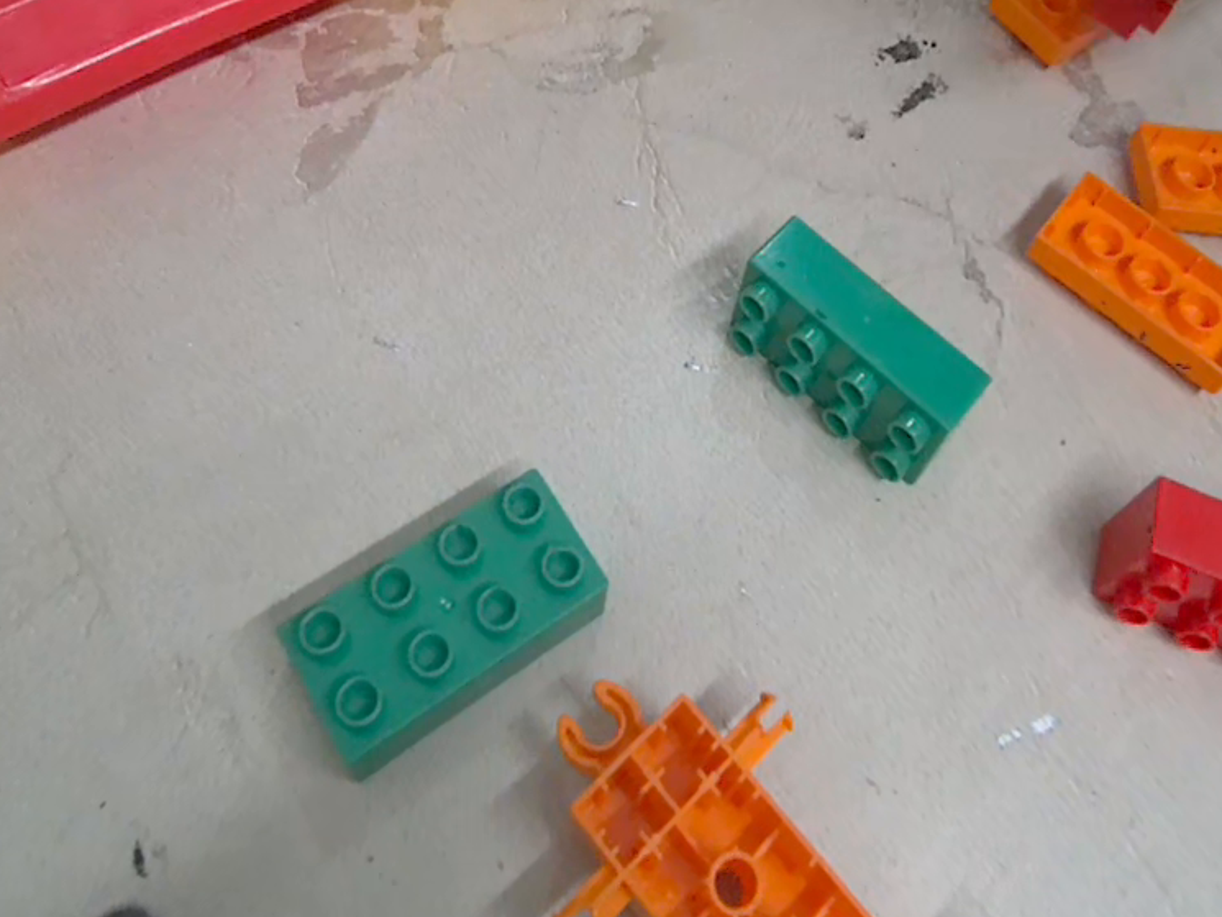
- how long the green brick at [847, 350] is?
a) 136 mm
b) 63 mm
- b) 63 mm
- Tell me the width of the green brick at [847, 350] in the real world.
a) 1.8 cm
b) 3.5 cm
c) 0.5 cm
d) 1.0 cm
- b) 3.5 cm
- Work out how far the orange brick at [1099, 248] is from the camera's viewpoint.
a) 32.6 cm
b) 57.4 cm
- a) 32.6 cm
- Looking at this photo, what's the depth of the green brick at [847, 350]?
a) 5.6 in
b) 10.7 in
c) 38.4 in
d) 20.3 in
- b) 10.7 in
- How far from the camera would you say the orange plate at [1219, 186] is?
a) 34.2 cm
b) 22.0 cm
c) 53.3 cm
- a) 34.2 cm
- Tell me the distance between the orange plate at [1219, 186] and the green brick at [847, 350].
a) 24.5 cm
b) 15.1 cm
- b) 15.1 cm
